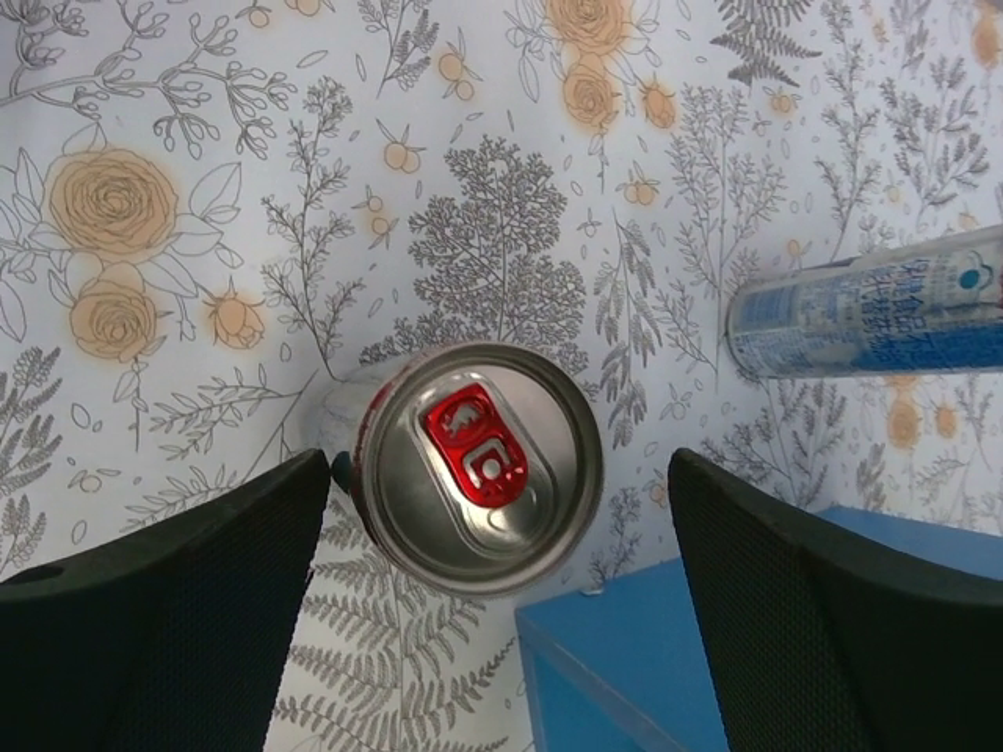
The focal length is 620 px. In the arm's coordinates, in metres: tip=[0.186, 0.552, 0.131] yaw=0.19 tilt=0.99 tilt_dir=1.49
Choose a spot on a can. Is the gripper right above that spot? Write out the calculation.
Can: pixel (475, 442)
Spot straight below the gripper: (496, 461)
Error right in the picture ≈ -0.014 m
Error up in the picture ≈ 0.005 m
Picture right, in the arm's axes = (cos(yaw), sin(yaw)) = (cos(0.19), sin(0.19)) = (0.982, 0.189)
Picture up, in the arm's axes = (-sin(yaw), cos(yaw)) = (-0.189, 0.982)
Move = error right × picture right + error up × picture up = -0.014 × (0.982, 0.189) + 0.005 × (-0.189, 0.982) = (-0.015, 0.002) m
Target = tip + move = (0.186, 0.552) + (-0.015, 0.002) = (0.171, 0.554) m
Length of the move = √((-0.015)² + 0.002²) = 0.015 m
Lined up (within 0.02 m)? 0.015 < 0.02, so yes
